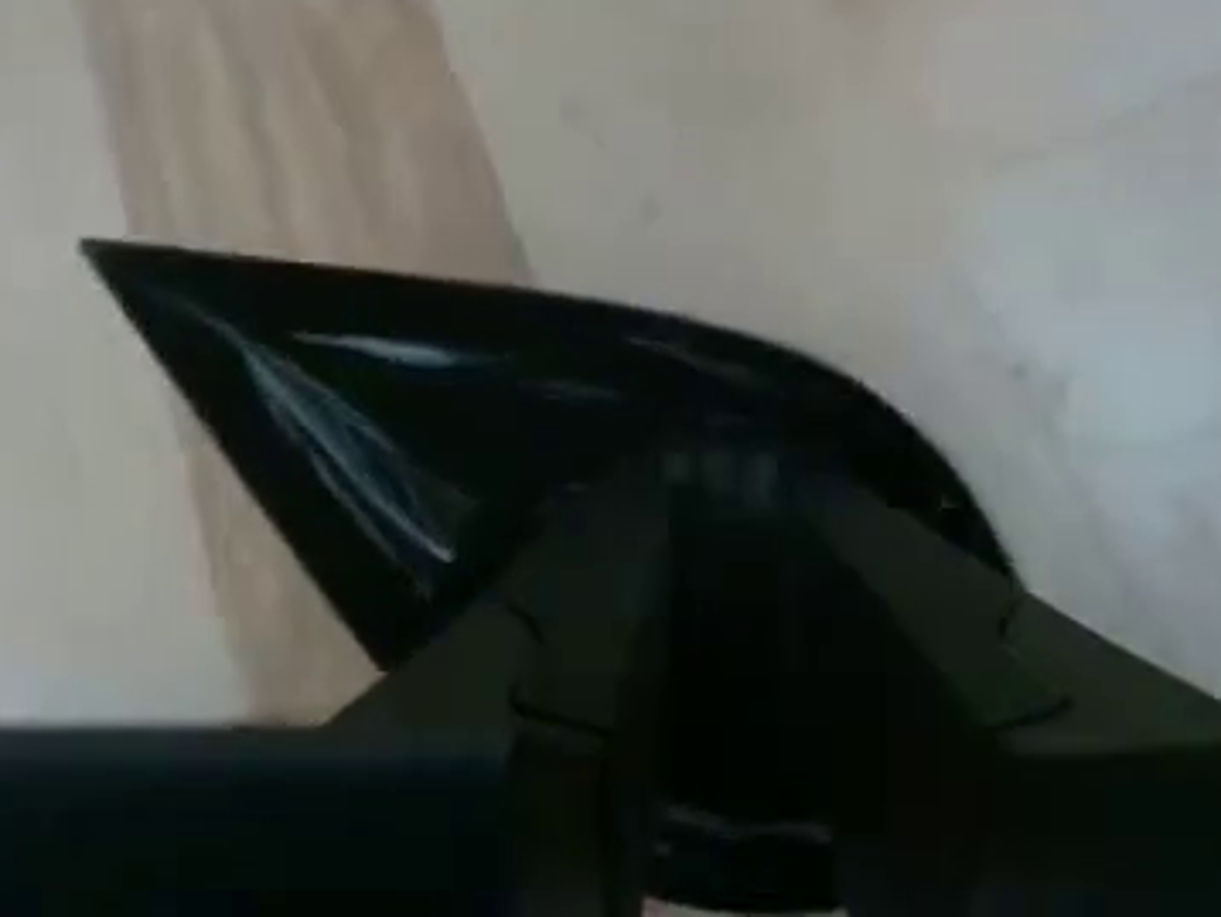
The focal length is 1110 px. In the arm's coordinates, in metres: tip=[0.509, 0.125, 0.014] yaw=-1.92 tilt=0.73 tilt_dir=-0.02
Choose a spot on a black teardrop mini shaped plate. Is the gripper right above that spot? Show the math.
Black teardrop mini shaped plate: pixel (404, 386)
Spot straight below the gripper: (727, 501)
Error right in the picture ≈ -0.034 m
Error up in the picture ≈ 0.013 m
Picture right, in the arm's axes = (cos(yaw), sin(yaw)) = (cos(-1.92), sin(-1.92)) = (-0.342, -0.940)
Picture up, in the arm's axes = (-sin(yaw), cos(yaw)) = (0.940, -0.342)
Move = error right × picture right + error up × picture up = -0.034 × (-0.342, -0.940) + 0.013 × (0.940, -0.342) = (0.024, 0.028) m
New position = tip + move = (0.509, 0.125) + (0.024, 0.028) = (0.533, 0.153) m
Length of the move = √(0.024² + 0.028²) = 0.037 m
Lined up (within 0.02 m)? 0.037 ≥ 0.02, so no
